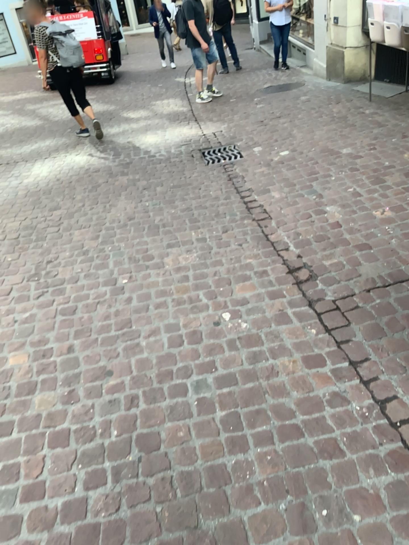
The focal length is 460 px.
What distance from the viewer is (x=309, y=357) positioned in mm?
1994

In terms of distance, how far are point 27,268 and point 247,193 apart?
5.61 feet

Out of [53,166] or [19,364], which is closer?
[19,364]

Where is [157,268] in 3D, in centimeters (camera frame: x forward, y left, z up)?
(277, 28, -1)

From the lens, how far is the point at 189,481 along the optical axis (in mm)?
1554

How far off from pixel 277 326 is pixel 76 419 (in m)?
0.99

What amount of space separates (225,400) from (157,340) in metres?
0.51

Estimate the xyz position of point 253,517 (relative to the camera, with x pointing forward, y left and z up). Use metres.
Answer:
(1.43, -0.16, -0.79)

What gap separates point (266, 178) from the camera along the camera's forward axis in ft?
12.3

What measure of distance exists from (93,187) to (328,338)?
2721mm

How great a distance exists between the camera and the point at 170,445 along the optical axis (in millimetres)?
1688

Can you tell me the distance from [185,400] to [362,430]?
69cm

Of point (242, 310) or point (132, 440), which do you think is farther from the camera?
point (242, 310)

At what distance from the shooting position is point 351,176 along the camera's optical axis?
3.48m

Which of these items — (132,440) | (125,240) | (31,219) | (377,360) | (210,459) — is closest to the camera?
(210,459)

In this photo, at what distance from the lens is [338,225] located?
290cm

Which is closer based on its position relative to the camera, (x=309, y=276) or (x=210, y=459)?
(x=210, y=459)

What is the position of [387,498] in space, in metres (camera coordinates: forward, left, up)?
(1.44, -0.58, -0.73)

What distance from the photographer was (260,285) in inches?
98.4

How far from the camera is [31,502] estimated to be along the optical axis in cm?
156

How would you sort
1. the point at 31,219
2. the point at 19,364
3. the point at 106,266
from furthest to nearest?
the point at 31,219 > the point at 106,266 > the point at 19,364

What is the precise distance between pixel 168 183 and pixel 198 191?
14.3 inches

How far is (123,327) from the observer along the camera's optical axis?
2.31 meters
